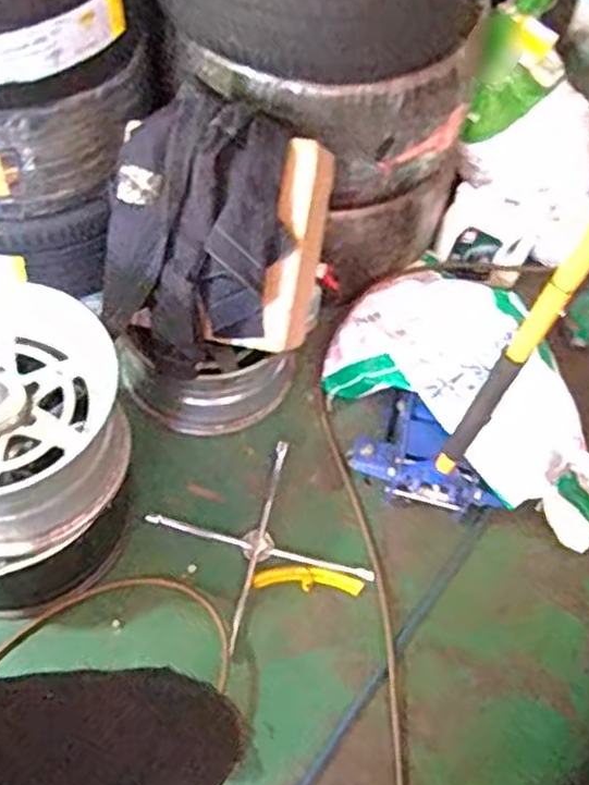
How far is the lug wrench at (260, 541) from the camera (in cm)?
164.8
